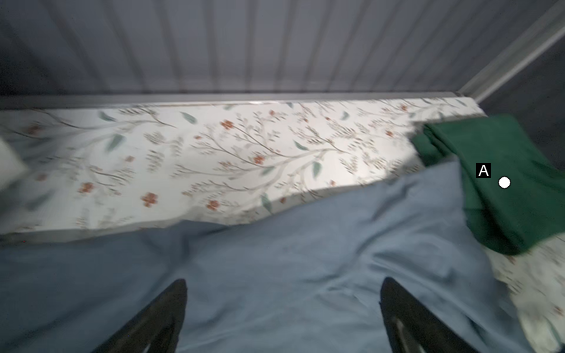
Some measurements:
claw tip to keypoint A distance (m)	0.43
